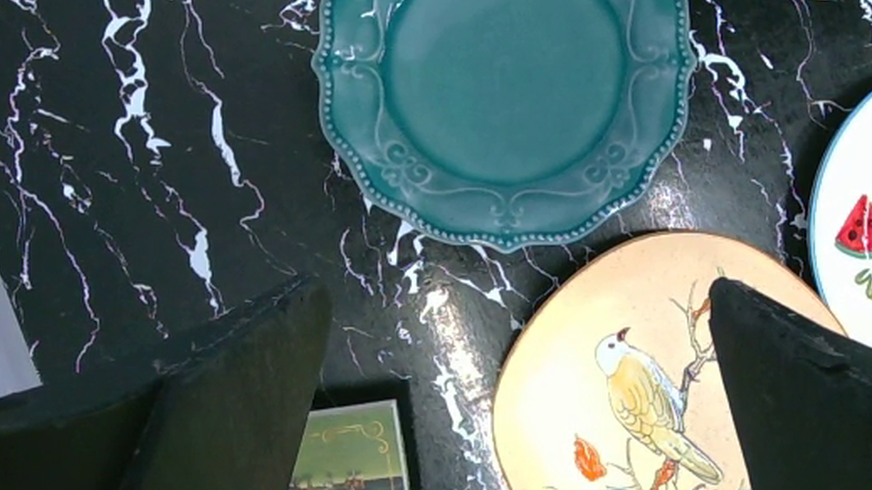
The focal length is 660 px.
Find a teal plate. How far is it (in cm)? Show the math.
Position in the image: (503, 64)
Opposite edges: (322, 33), (685, 90)
Span in the image = sqrt((685 - 322)**2 + (90 - 33)**2) = 367 px
True span ~ 19.9 cm
Distance = focal length * true span / span in the image = 660 * 19.9 / 367 = 35.8 cm
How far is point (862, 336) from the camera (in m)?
0.369
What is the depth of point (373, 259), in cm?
37.6
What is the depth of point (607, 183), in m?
0.358
